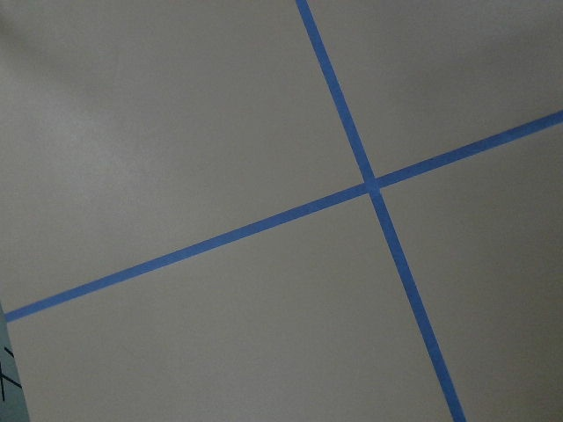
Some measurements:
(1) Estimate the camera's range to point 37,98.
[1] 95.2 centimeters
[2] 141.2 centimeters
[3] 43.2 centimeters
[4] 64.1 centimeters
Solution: 3
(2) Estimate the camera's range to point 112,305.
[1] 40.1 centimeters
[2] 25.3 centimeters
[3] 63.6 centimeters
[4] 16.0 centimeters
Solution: 1
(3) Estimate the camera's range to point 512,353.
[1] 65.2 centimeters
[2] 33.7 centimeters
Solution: 2
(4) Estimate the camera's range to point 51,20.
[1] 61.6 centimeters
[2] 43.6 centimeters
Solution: 2
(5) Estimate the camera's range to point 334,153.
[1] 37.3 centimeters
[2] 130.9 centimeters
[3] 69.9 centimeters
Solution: 1
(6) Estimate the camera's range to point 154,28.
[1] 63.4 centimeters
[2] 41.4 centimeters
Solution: 2
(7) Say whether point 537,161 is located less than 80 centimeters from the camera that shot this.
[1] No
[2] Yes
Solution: 2
